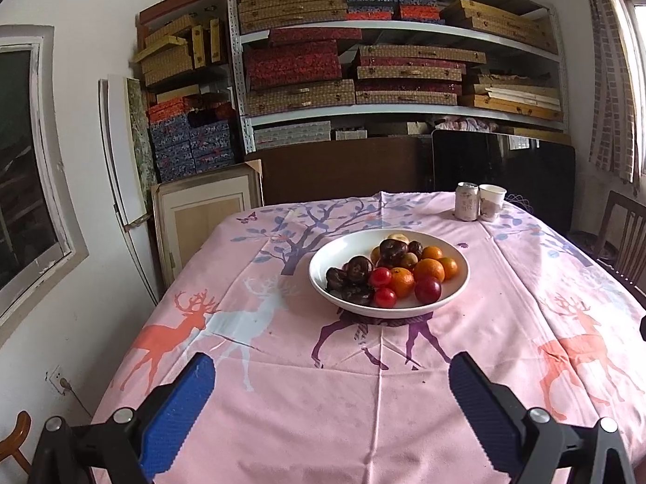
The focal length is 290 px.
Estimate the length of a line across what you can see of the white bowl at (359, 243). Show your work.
Real size ≈ 24.9 cm
Edges: (309, 275), (469, 271)
Size in pixels = √((469 - 309)² + (275 - 271)²) = 160 px
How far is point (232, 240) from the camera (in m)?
0.656
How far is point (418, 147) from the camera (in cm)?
128.4
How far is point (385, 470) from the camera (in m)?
0.198
